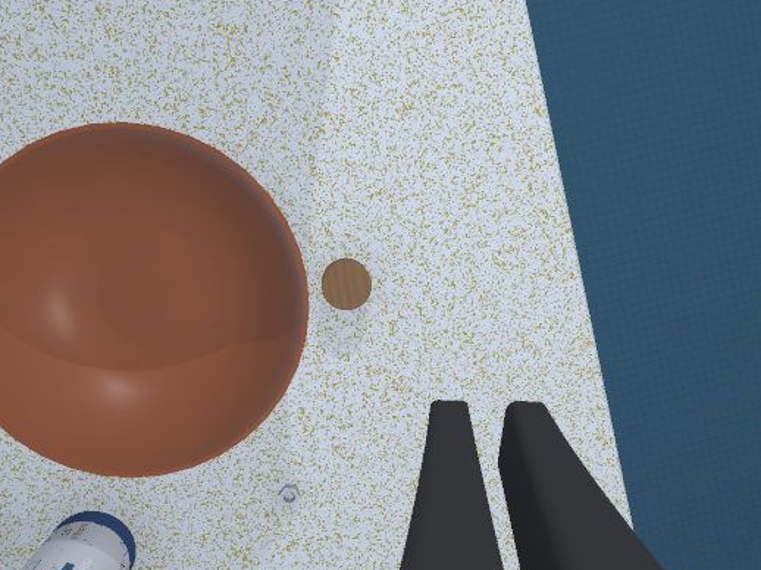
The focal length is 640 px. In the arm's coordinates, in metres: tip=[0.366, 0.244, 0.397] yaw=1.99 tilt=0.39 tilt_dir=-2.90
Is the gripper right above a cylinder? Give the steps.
Cylinder: pixel (345, 284)
Going straight down, the gripper lands at: (367, 268)
Offset right in the image ≈ -0.014 m
Offset up in the image ≈ -0.008 m
Image right, in the arm's axes = (cos(yaw), sin(yaw)) = (cos(1.99), sin(1.99)) = (-0.407, 0.913)
Image up, in the arm's axes = (-sin(yaw), cos(yaw)) = (-0.913, -0.407)
Move = offset right × image right + offset up × image up = -0.014 × (-0.407, 0.913) + (-0.008) × (-0.913, -0.407) = (0.013, -0.010) m
Target = tip + move = (0.366, 0.244) + (0.013, -0.010) = (0.379, 0.234) m
Distance to move = √(0.013² + (-0.010)²) = 0.016 m
Lined up (within 0.02 m)? 0.016 < 0.02, so yes
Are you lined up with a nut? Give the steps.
Nut: pixel (290, 500)
Going straight down, the gripper lands at: (367, 268)
Offset right in the image ≈ -0.051 m
Offset up in the image ≈ -0.161 m
Image right, in the arm's axes = (cos(yaw), sin(yaw)) = (cos(1.99), sin(1.99)) = (-0.407, 0.913)
Image up, in the arm's axes = (-sin(yaw), cos(yaw)) = (-0.913, -0.407)
Move = offset right × image right + offset up × image up = -0.051 × (-0.407, 0.913) + (-0.161) × (-0.913, -0.407) = (0.168, 0.019) m
Target = tip + move = (0.366, 0.244) + (0.168, 0.019) = (0.534, 0.263) m
Distance to move = √(0.168² + 0.019²) = 0.169 m
Lined up (within 0.02 m)? 0.169 ≥ 0.02, so no
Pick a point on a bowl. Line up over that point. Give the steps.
Bowl: pixel (130, 300)
Going straight down, the gripper lands at: (367, 268)
Offset right in the image ≈ -0.155 m
Offset up in the image ≈ -0.022 m
Image right, in the arm's axes = (cos(yaw), sin(yaw)) = (cos(1.99), sin(1.99)) = (-0.407, 0.913)
Image up, in the arm's axes = (-sin(yaw), cos(yaw)) = (-0.913, -0.407)
Move = offset right × image right + offset up × image up = -0.155 × (-0.407, 0.913) + (-0.022) × (-0.913, -0.407) = (0.083, -0.133) m
Target = tip + move = (0.366, 0.244) + (0.083, -0.133) = (0.449, 0.111) m
Distance to move = √(0.083² + (-0.133)²) = 0.157 m
Already lined up (within 0.02 m)? 0.157 ≥ 0.02, so no
